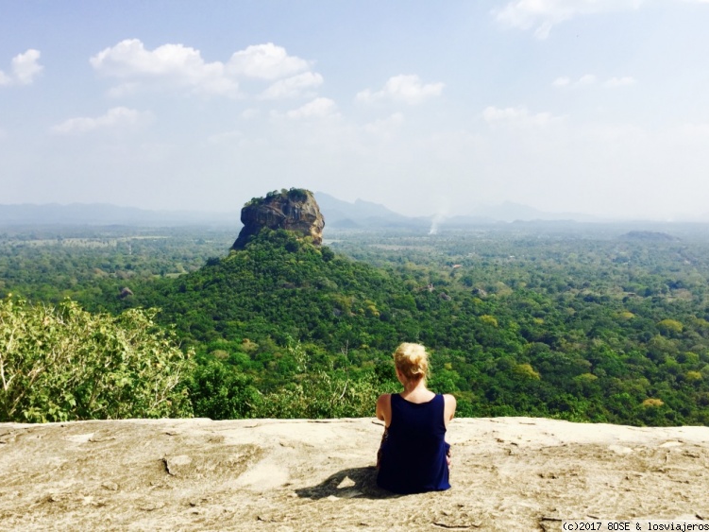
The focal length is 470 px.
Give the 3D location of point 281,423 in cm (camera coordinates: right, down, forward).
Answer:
(-109, 238, 702)

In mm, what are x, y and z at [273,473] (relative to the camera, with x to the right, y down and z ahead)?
(-933, 2389, 5361)

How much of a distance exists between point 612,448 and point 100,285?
83949 millimetres

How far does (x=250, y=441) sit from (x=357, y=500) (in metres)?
2.08

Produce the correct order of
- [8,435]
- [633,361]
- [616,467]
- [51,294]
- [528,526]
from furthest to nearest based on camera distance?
[51,294]
[633,361]
[8,435]
[616,467]
[528,526]

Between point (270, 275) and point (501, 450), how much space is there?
57.8 m

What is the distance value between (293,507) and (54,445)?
3643 millimetres

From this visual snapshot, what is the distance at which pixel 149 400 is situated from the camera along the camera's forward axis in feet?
39.4

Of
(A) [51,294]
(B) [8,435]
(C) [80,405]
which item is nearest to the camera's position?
(B) [8,435]

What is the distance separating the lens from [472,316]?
62.1 meters

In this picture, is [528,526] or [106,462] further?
[106,462]

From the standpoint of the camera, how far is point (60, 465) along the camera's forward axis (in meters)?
5.58

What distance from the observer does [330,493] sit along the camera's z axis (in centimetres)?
477

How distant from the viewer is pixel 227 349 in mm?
42499

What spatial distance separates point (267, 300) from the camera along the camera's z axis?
5772 cm

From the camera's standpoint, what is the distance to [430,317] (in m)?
61.0

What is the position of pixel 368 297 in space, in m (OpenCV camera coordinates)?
(1.94, 4.32, 64.12)

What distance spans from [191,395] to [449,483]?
1794cm

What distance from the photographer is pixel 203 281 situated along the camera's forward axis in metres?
61.1

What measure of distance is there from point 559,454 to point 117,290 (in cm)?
7252

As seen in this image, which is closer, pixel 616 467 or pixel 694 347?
pixel 616 467

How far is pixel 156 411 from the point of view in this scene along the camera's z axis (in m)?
11.6

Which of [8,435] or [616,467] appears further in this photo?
[8,435]
